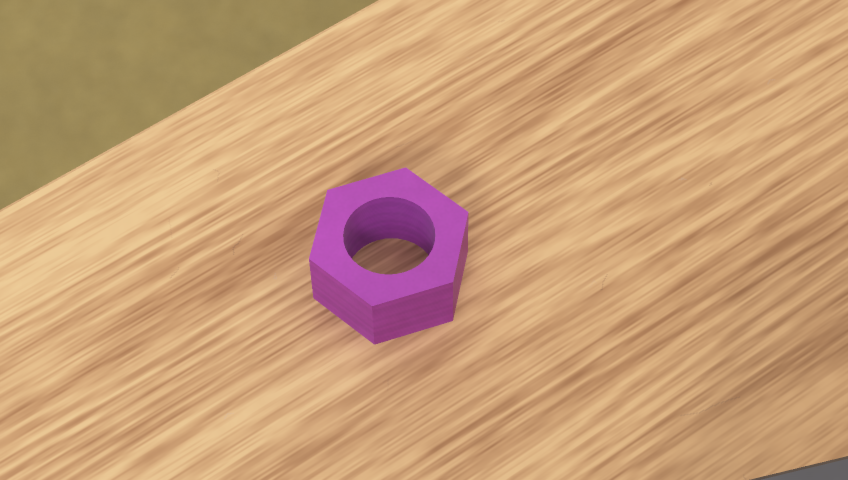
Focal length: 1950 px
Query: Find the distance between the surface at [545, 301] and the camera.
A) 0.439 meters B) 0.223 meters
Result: A) 0.439 meters
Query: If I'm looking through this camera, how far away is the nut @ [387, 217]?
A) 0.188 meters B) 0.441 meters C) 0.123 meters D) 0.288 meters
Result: B) 0.441 meters
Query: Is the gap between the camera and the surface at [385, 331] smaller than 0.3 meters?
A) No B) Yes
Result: A) No
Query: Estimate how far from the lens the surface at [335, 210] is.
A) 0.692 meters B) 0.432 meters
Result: B) 0.432 meters
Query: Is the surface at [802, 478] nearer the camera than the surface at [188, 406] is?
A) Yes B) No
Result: A) Yes
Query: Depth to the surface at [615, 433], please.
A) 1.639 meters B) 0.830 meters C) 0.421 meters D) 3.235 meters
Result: C) 0.421 meters
